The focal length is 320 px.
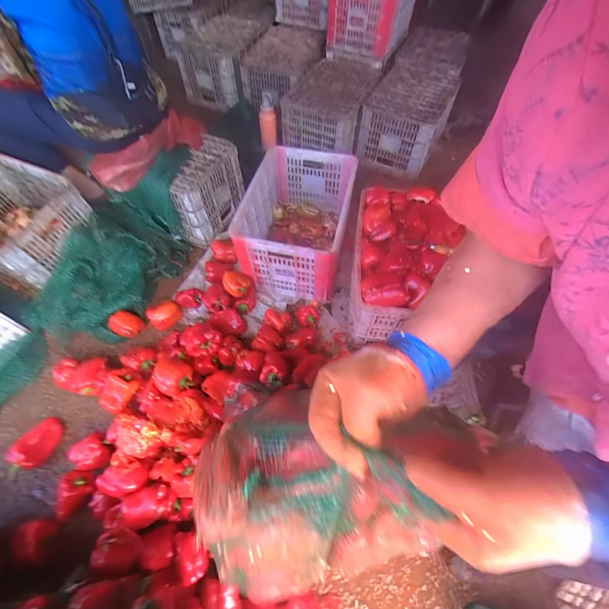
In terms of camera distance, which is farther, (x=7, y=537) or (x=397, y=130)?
(x=397, y=130)

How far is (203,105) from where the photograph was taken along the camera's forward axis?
1.61 metres

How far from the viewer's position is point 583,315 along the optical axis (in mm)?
246

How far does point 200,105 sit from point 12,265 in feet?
3.76

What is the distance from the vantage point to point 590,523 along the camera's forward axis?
0.19 meters

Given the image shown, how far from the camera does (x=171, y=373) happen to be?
89.7 centimetres

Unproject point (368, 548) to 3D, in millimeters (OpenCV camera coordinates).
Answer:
(88, 339, 438)

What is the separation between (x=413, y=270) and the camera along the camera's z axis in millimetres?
909

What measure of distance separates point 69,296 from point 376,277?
100.8 centimetres

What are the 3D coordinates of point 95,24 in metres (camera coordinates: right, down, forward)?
(-0.567, -0.762, 0.857)

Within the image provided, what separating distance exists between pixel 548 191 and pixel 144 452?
96.3cm

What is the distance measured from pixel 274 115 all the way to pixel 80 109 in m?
0.87

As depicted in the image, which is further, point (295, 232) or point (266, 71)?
point (266, 71)

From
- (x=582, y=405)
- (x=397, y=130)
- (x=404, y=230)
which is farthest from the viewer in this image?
(x=397, y=130)

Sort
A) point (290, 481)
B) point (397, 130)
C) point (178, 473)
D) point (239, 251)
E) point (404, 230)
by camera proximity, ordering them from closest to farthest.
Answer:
point (290, 481)
point (178, 473)
point (404, 230)
point (239, 251)
point (397, 130)

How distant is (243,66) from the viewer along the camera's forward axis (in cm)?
159.0

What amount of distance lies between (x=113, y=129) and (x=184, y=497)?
116.3 cm

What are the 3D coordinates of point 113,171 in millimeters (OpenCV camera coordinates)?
(-643, -446, 1060)

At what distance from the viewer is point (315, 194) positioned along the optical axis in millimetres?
1404

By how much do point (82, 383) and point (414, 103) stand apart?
5.785ft

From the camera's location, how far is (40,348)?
3.561 ft

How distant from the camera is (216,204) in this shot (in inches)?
51.22

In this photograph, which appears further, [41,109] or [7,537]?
[41,109]
